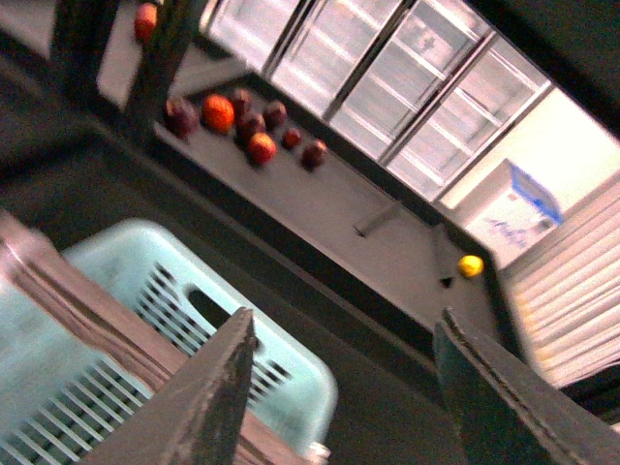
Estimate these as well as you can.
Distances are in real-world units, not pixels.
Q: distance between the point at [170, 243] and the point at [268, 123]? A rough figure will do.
0.90 metres.
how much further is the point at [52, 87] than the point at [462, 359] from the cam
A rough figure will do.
0.62 metres.
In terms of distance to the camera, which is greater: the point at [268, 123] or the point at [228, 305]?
The point at [268, 123].
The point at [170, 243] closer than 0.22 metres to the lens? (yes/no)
No.
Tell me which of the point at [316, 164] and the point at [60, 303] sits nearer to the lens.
The point at [60, 303].
